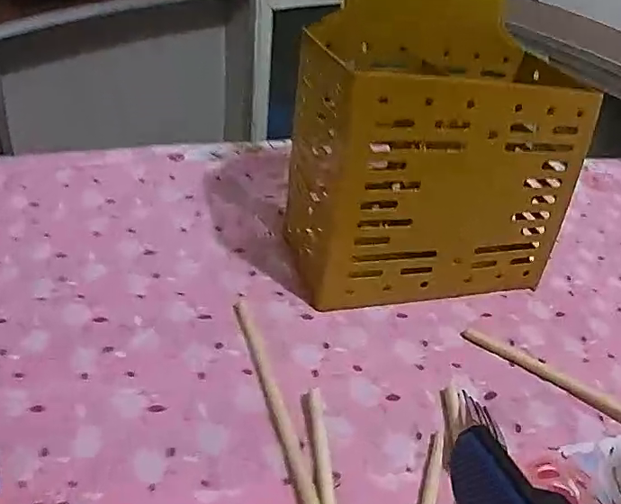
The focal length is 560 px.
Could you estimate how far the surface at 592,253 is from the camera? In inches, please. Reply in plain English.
From the lens, the surface at 592,253 is about 14.8 inches away.

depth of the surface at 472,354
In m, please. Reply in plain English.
In this image, the depth of the surface at 472,354 is roughly 0.280 meters.

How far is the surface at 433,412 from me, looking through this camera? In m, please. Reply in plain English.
The range from the camera to the surface at 433,412 is 0.245 meters.

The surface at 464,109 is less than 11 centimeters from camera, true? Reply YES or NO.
NO

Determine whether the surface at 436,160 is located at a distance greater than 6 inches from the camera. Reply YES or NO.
YES

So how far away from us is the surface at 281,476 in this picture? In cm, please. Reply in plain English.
From the lens, the surface at 281,476 is about 20.8 centimeters away.

